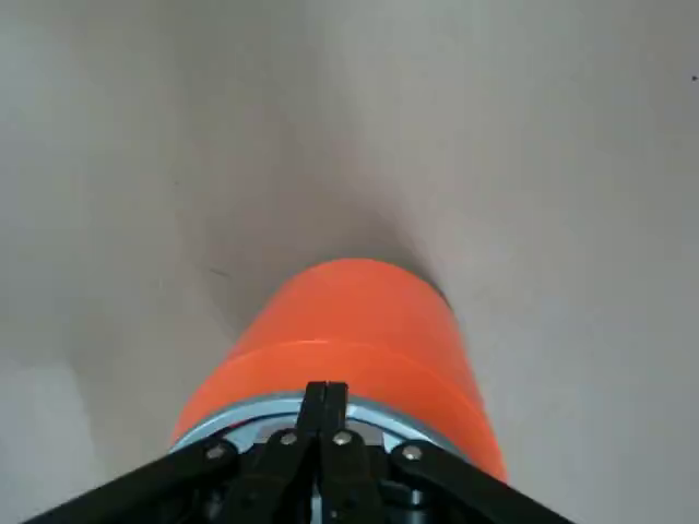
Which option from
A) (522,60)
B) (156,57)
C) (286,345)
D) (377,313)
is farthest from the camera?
(156,57)

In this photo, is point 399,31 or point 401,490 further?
point 399,31

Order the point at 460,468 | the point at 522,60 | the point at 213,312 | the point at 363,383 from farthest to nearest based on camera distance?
the point at 213,312 → the point at 522,60 → the point at 363,383 → the point at 460,468

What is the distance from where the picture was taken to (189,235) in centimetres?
36.5

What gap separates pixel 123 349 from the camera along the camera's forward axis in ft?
1.31

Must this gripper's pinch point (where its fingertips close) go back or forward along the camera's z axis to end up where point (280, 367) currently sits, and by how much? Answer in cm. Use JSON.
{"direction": "forward", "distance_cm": 3.1}

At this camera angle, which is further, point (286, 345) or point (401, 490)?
point (286, 345)

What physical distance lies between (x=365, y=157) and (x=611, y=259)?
0.21 meters

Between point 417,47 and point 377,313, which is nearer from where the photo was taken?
point 377,313

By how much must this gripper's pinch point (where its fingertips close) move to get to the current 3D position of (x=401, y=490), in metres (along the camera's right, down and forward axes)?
(0.020, 0.003, -0.054)

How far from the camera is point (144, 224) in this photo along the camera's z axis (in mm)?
366

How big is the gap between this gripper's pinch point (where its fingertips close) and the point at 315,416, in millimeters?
30

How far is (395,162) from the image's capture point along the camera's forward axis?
33.6 cm

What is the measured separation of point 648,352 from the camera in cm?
35.7

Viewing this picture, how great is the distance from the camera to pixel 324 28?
315 millimetres

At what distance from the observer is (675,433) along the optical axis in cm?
37.4

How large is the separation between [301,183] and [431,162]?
0.10m

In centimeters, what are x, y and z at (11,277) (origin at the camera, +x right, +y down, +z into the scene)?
(-31.6, 0.9, 39.1)

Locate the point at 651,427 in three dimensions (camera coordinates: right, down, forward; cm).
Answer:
(26.8, 14.2, 37.4)

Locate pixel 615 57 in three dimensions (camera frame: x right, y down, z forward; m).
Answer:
(0.191, -0.153, 0.304)

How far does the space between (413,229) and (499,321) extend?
10.9 cm

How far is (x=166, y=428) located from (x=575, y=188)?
431 mm

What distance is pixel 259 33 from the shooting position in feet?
1.05

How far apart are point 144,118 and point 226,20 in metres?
0.10

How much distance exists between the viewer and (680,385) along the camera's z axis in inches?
14.26

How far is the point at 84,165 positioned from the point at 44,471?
332mm

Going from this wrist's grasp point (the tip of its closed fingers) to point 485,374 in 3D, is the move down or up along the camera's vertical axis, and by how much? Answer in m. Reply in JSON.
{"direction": "down", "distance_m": 0.044}
